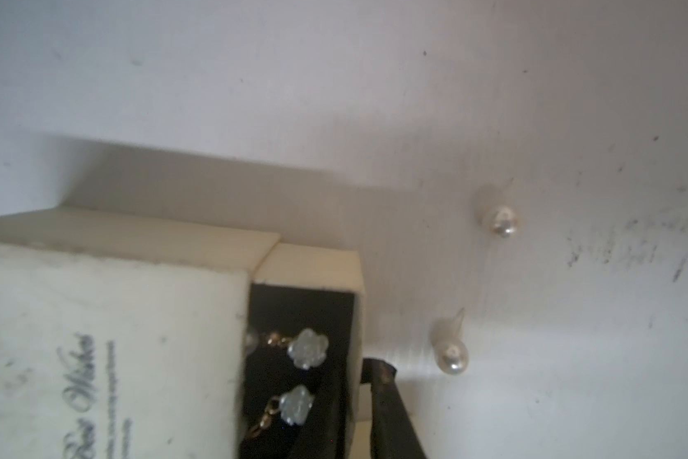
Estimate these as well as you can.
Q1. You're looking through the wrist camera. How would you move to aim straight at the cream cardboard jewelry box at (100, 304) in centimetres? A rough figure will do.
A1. left: 6, then up: 4

